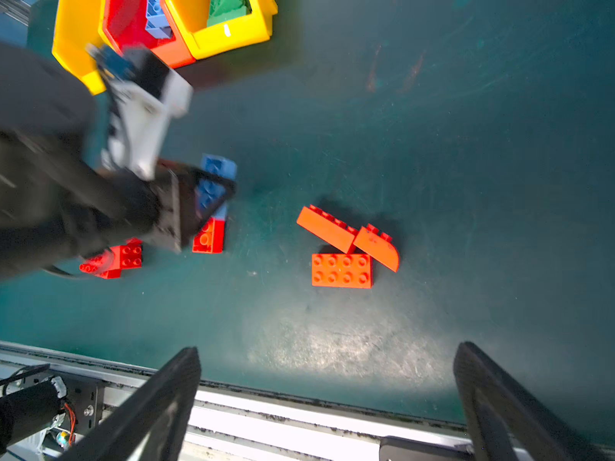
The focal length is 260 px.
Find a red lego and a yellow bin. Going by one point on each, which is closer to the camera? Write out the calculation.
Red lego: pixel (345, 271), depth ≈ 26.7 cm
Yellow bin: pixel (243, 31), depth ≈ 32.9 cm
Depths: 26.7 < 32.9
Closer to the camera: red lego
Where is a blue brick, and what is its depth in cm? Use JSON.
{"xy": [214, 164], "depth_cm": 29.9}
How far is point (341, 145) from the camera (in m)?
0.303
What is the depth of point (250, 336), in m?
0.315
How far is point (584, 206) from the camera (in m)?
0.225
